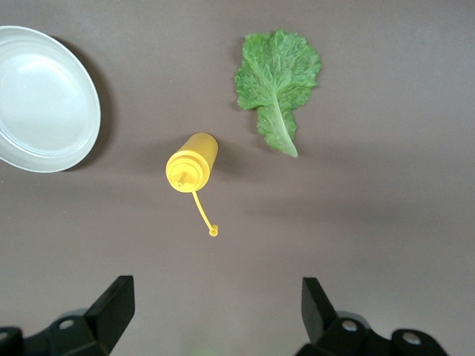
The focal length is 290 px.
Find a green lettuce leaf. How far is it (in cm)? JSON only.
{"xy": [274, 79], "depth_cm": 39.2}
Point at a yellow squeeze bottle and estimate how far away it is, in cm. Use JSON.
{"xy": [190, 165], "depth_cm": 29.8}
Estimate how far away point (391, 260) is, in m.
0.503
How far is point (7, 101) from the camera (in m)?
0.417
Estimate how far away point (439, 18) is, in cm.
38.3
